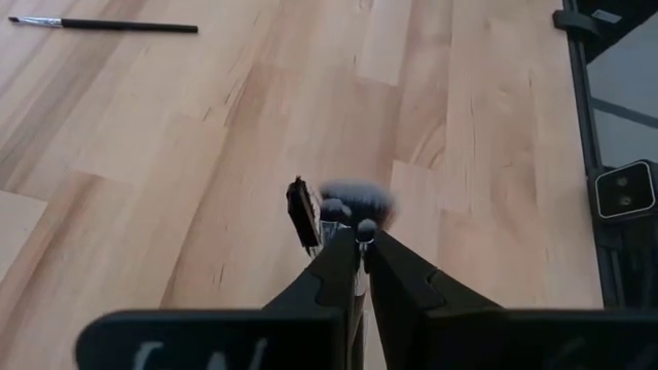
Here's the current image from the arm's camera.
<question>What's the distance to the makeup brush seen at (367, 229) from the camera position? (Unit: cm) Roughly is fine. Digits only.</question>
<answer>10</answer>
<question>I want to know how far the surface at (306, 36) is from the camera. (Unit: cm) Roughly is fine. Digits only.</question>
<answer>31</answer>
<question>how far away is the surface at (568, 305) from the camera in this shot
(Unit: cm) Roughly is fine. Digits only.</question>
<answer>26</answer>
<question>What's the range from the camera to the surface at (134, 96)? (Unit: cm) Roughly is fine. Digits only.</question>
<answer>26</answer>
<question>How far is the surface at (635, 239) from me, looking through this camera? (Unit: cm) Roughly is fine. Digits only.</question>
<answer>27</answer>
<question>How long would a straight line from the makeup brush seen at (367, 229) to the surface at (190, 174) be? (Unit: cm) Roughly is fine. Digits only.</question>
<answer>18</answer>
